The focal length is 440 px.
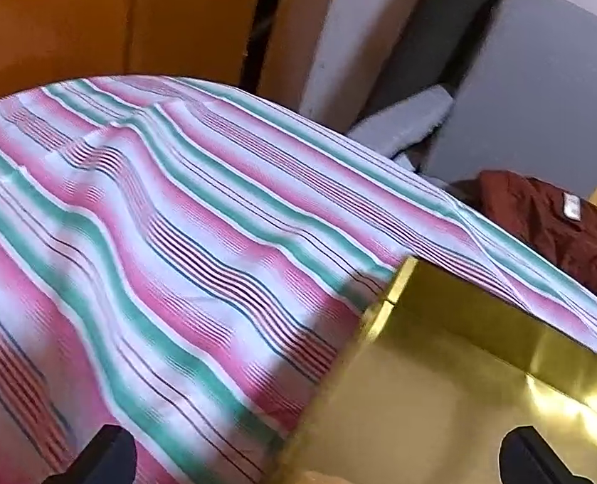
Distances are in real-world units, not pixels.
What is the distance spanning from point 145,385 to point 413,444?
169 millimetres

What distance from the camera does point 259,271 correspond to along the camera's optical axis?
0.325 meters

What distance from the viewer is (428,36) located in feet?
3.159

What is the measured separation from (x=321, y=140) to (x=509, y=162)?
568mm

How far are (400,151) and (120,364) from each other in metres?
0.558

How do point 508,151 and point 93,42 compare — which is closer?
point 93,42

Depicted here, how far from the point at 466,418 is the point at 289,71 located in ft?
3.814

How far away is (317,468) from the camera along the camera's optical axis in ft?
0.722

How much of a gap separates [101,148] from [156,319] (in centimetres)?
21.3

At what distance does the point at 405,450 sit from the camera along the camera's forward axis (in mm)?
239

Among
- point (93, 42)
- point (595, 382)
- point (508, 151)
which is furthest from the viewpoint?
point (508, 151)

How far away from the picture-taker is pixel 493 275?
1.283ft

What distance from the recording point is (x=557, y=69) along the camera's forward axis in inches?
30.88

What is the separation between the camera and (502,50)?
836 mm

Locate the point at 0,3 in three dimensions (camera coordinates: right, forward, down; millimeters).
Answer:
(-407, 430, -345)

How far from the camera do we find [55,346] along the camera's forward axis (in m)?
0.214

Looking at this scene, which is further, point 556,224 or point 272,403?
point 556,224

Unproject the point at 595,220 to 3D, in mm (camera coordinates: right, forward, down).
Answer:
(630, 777, -66)

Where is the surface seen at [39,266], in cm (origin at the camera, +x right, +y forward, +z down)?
(-19.2, 28.4, 1.3)

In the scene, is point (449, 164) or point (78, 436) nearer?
point (78, 436)

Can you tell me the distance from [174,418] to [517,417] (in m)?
0.239

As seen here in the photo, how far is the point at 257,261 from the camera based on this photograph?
337 mm

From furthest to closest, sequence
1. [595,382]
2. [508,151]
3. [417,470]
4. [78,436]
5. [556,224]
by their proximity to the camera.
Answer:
[508,151]
[556,224]
[595,382]
[417,470]
[78,436]
